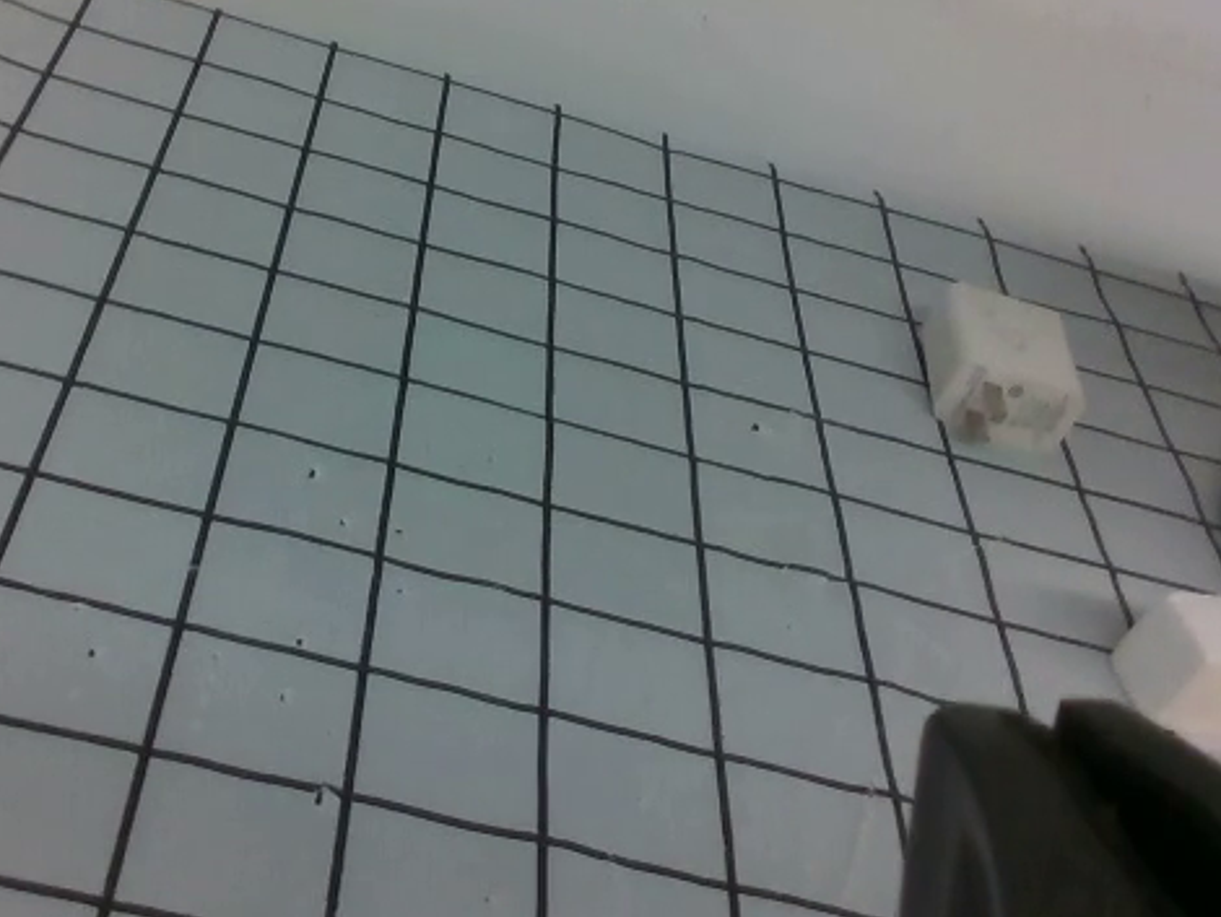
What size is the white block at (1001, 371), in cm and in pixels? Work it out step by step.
True size ≈ 5.8 cm
Opposite edges: (926, 349), (1081, 394)
Size in pixels = √((1081 - 926)² + (394 - 349)²) = 161 px
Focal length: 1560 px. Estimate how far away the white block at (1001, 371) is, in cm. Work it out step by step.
Depth = focal length · true size / size in pixels = 1560 · 5.8 / 161 = 56.2 cm
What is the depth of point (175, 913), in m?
0.341
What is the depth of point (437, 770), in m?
0.391
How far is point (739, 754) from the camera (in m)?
0.423
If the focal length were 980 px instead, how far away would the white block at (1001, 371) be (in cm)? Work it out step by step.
Depth = focal length · true size / size in pixels = 980 · 5.8 / 161 = 35.3 cm
